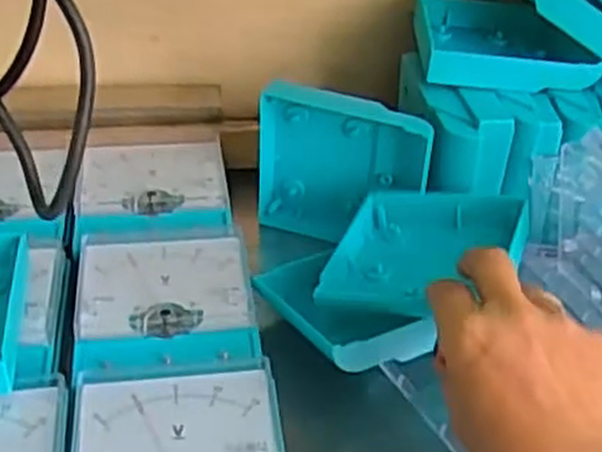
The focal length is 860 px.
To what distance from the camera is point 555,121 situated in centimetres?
53.3

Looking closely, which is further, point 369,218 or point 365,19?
point 365,19

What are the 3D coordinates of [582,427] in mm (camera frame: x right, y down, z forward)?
(113, 81, 339)

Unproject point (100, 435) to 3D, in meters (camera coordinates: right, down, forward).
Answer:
(-0.096, 0.100, 0.413)

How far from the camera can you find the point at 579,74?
55.5cm

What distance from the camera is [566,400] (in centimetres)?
35.0

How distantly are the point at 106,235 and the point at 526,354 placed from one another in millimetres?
281

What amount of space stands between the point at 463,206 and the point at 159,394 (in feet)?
0.73

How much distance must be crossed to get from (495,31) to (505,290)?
11.75 inches

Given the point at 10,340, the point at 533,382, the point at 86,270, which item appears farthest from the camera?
the point at 86,270

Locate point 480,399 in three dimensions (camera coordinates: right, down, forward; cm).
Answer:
(7.5, 7.3, 35.7)

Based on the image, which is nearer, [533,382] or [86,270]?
[533,382]

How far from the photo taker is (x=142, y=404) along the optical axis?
431 millimetres

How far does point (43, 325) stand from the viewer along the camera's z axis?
1.548ft

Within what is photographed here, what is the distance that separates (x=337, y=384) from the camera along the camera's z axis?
522 mm

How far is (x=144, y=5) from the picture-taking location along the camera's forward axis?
645 millimetres

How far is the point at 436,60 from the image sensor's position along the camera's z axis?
1.826 feet

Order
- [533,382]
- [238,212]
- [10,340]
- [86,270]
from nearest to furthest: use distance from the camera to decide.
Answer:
1. [533,382]
2. [10,340]
3. [86,270]
4. [238,212]

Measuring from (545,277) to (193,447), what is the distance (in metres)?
0.25

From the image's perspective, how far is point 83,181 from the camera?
587 millimetres

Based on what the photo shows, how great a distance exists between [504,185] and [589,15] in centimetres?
12.0

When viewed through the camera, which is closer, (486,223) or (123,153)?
(486,223)

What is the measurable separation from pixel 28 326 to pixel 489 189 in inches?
11.32
